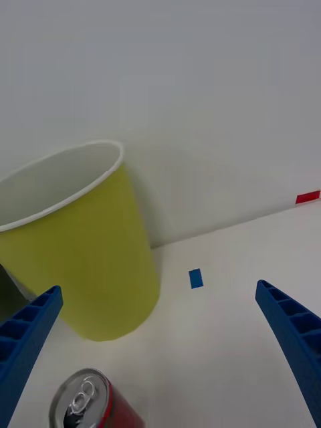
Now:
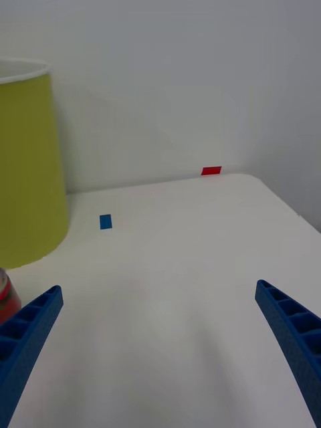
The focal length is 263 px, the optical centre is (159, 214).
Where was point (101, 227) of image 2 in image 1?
[192, 286]
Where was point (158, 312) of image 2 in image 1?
[271, 403]
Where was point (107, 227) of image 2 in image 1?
[198, 285]
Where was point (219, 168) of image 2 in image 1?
[317, 193]
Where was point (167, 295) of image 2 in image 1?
[278, 378]
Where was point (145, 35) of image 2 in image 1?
[210, 83]
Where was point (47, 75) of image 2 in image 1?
[122, 164]
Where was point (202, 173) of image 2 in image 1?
[297, 201]
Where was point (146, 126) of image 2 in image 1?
[225, 169]
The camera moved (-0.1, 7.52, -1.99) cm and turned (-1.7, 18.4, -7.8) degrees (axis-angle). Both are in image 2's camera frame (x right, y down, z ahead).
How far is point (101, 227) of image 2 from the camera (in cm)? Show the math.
In image 1: (192, 286)
Lens distortion: small
With the camera's turn undone = (192, 286) rotated by (1.7, -18.4, 7.8) degrees = (97, 277)
Disparity in y = 277 - 227 = 50 px
Pixels from centre = 277 - 214 = 63 px
Depth = (focal length × move down - pixels from centre × move ahead) / disparity = (263 × 7.52 - 63 × (-1.99)) / 50 = (1977.76 - (-125.37)) / 50 = 2103.13 / 50 = 42.1 cm
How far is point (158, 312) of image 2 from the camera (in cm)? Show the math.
In image 1: (271, 403)
Lens distortion: small
With the camera's turn undone = (271, 403) rotated by (1.7, -18.4, 7.8) degrees = (156, 387)
Disparity in y = 387 - 312 = 75 px
Pixels from centre = 387 - 214 = 173 px
Depth = (focal length × move down - pixels from centre × move ahead) / disparity = (263 × 7.52 - 173 × (-1.99)) / 75 = (1977.76 - (-344.27)) / 75 = 2322.03 / 75 = 31.0 cm
